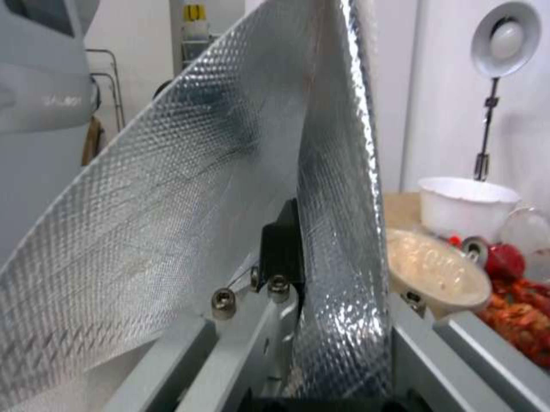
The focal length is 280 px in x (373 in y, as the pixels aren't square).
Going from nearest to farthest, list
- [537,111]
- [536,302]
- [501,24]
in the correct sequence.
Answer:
1. [536,302]
2. [501,24]
3. [537,111]

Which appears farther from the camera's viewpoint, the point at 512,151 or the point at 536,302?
the point at 512,151

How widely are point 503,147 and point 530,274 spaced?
0.545 meters

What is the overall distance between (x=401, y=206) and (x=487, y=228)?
0.279 m

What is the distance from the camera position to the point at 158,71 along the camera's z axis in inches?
129.72

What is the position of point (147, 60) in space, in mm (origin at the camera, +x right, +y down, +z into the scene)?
(-1529, -1312, 3267)

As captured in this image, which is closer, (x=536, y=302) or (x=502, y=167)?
(x=536, y=302)

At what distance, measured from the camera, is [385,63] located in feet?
4.214

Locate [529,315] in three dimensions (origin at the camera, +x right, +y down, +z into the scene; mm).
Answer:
(348, 110, 381)

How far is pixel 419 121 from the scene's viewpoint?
1.294 meters

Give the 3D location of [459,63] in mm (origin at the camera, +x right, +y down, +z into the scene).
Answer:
(700, -417, 1057)

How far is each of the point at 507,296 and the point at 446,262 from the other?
0.103 m

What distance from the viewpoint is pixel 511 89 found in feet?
2.818

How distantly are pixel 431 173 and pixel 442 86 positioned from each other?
27.6 cm

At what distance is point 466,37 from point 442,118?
0.238m

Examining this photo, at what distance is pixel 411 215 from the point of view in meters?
0.816

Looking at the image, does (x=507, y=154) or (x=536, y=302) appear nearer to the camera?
(x=536, y=302)

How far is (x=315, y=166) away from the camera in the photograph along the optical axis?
114 mm

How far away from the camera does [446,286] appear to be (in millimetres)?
432

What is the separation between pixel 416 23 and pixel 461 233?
947 millimetres

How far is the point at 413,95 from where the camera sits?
132.8cm

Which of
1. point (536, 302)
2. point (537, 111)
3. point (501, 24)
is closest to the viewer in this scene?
point (536, 302)

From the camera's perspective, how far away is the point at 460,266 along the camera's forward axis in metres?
0.425
